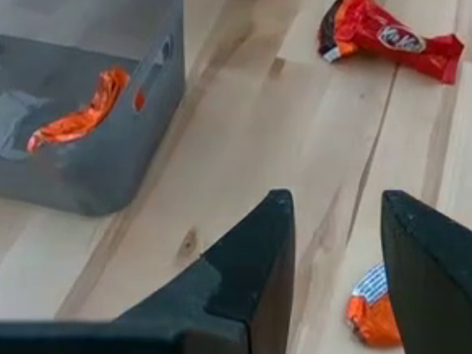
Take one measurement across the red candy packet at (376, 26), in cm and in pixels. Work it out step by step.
True size ≈ 10.0 cm
Edge pixels: (324, 16), (461, 43)
Apparent size = √((461 − 324)² + (43 − 16)²) = 140 px
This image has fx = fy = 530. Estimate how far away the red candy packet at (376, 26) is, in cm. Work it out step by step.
Depth = focal length × true size ÷ apparent size = 530 × 10.0 ÷ 140 = 37.9 cm
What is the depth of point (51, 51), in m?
0.38
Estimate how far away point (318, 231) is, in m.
0.30
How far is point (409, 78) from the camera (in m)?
0.37
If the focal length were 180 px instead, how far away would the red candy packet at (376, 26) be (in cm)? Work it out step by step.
Depth = focal length × true size ÷ apparent size = 180 × 10.0 ÷ 140 = 12.9 cm
